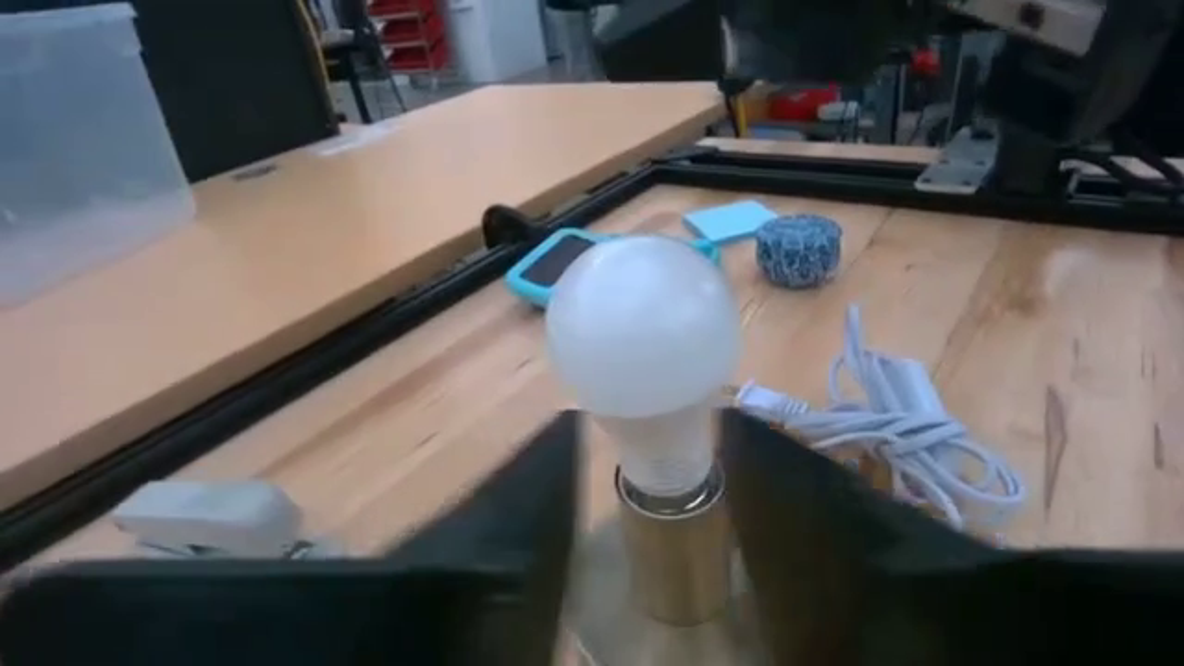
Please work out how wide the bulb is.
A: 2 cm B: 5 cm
B
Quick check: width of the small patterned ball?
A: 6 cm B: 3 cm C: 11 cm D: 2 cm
A
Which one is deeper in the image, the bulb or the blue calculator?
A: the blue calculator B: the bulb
A
